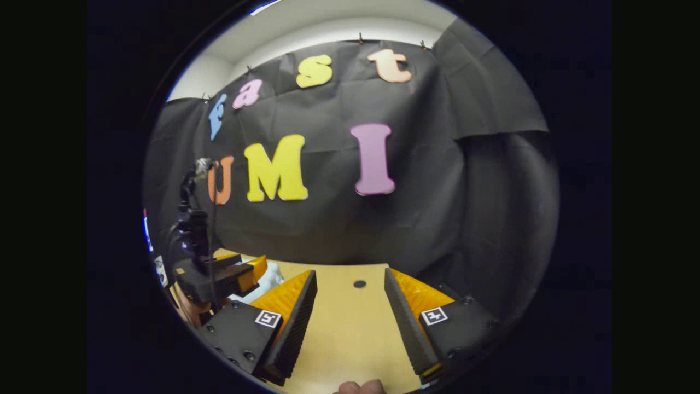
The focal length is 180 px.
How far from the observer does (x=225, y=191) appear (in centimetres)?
77.3

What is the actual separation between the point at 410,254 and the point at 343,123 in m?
0.726

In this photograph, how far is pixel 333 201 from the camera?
752mm

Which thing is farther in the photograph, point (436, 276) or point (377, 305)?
point (436, 276)

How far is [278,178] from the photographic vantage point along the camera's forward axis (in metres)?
0.751

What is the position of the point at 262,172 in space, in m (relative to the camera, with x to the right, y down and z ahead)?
(-0.396, -0.221, 0.753)

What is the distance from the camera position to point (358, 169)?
709mm

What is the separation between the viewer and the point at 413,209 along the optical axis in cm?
74.4

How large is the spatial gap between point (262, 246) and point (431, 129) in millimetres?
1045

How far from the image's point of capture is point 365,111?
25.20 inches

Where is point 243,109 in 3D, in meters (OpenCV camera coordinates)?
(-0.541, -0.612, 0.665)

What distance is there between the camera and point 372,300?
58.6cm

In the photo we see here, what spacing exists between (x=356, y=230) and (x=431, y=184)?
1.325 ft

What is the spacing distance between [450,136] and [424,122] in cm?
14.6

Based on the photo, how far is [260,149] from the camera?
2.382ft

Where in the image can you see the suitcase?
(272, 282)
